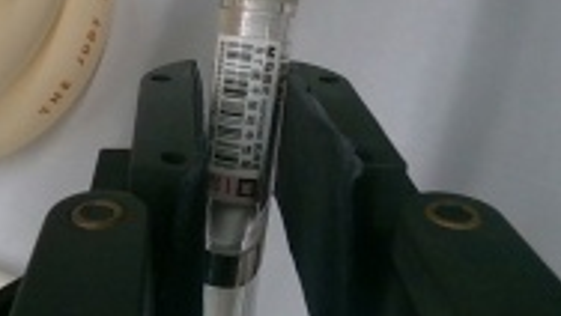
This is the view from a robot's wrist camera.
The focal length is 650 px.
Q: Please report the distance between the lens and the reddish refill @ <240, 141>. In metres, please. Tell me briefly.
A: Measured from the camera, the reddish refill @ <240, 141> is 0.09 metres away.
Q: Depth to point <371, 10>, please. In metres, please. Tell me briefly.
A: The camera sees point <371, 10> at a depth of 0.19 metres.
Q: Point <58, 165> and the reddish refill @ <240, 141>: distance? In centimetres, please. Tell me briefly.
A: The straight-line distance between point <58, 165> and the reddish refill @ <240, 141> is 12 centimetres.
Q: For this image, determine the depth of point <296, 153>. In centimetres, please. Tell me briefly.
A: Point <296, 153> is at a depth of 9 centimetres.
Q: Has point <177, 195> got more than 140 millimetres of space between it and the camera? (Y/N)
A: N
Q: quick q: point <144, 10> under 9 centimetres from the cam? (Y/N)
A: N
